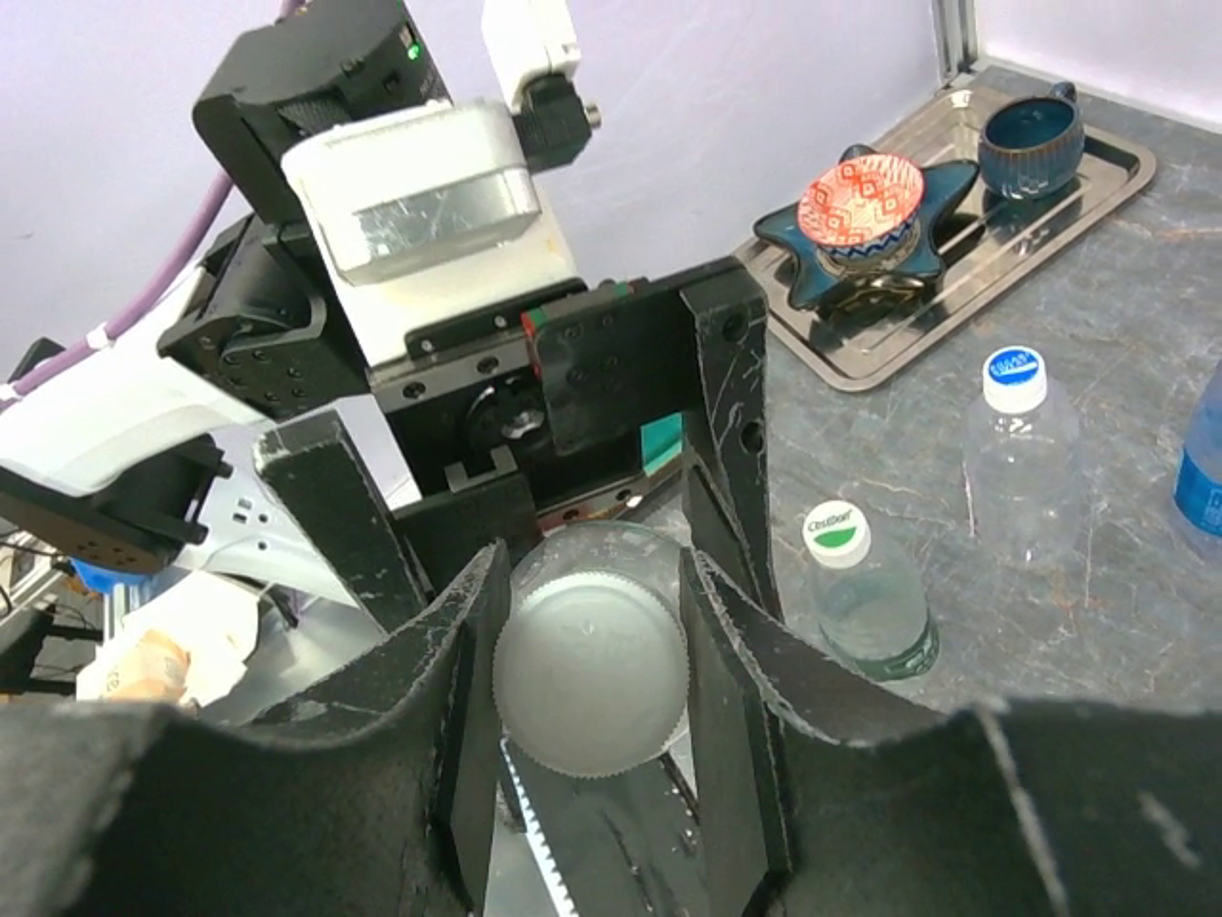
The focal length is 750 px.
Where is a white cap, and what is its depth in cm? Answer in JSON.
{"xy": [1016, 377], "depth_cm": 39.2}
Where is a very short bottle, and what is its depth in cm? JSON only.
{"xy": [1024, 476], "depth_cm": 43.1}
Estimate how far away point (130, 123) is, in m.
0.568
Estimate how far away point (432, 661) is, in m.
0.089
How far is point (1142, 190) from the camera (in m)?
0.651
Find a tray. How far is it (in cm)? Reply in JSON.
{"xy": [995, 239], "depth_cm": 69.6}
